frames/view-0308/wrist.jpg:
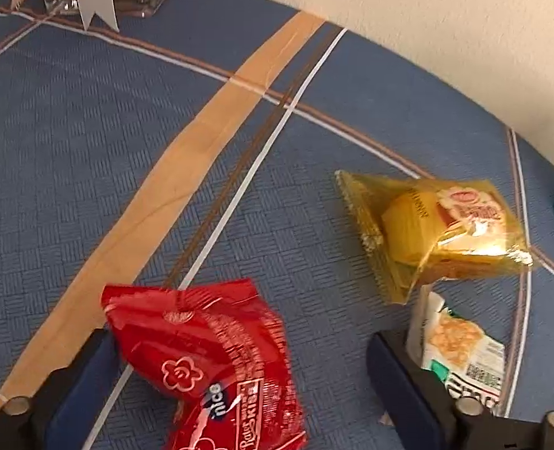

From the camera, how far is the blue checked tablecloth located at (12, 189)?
Around 147 mm.
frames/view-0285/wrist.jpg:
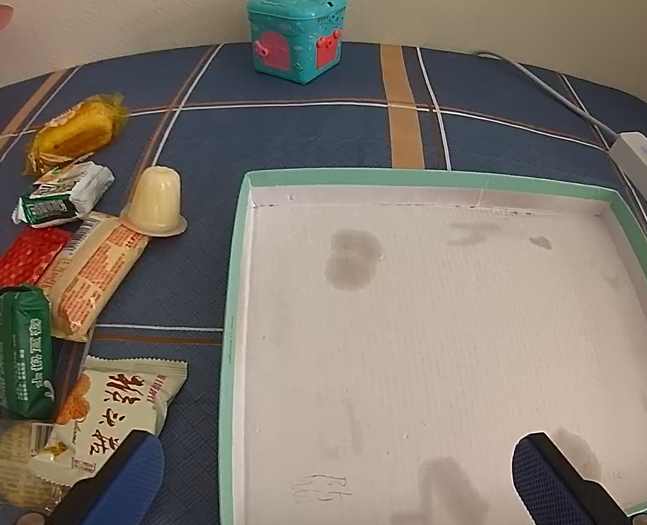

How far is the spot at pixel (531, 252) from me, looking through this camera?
Its depth is about 275 mm.
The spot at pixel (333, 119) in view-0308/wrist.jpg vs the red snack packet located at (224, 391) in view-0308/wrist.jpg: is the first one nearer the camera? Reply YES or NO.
NO
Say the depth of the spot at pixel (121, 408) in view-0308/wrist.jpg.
Its depth is about 117 mm.
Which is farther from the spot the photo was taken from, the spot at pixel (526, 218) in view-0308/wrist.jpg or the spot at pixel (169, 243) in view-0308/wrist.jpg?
That would be the spot at pixel (526, 218) in view-0308/wrist.jpg.
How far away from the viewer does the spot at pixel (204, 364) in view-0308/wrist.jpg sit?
It's 101 mm away.
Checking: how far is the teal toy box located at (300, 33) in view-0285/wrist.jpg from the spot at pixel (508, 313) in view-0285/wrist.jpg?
299 mm
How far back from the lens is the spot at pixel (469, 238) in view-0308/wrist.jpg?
Close to 154 mm.
